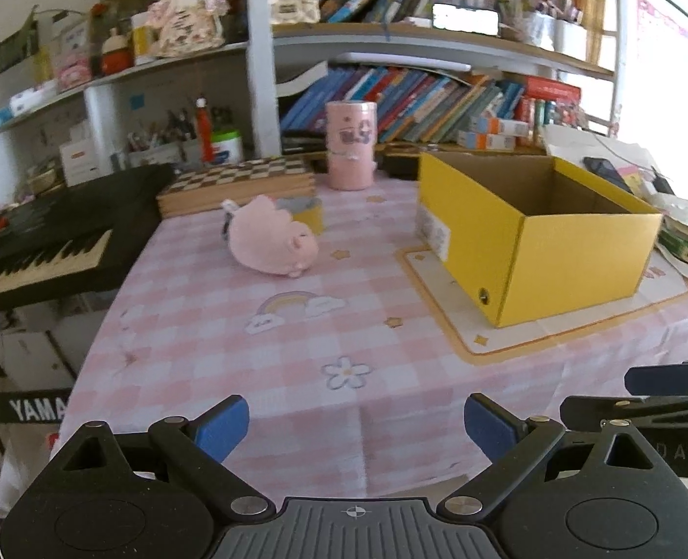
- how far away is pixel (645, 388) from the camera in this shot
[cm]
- It's 15.4cm away.
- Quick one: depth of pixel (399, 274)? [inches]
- About 16.0in.
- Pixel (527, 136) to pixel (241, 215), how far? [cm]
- 77.4cm or so.
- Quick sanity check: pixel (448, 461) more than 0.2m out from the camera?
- Yes
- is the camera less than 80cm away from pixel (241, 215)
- Yes
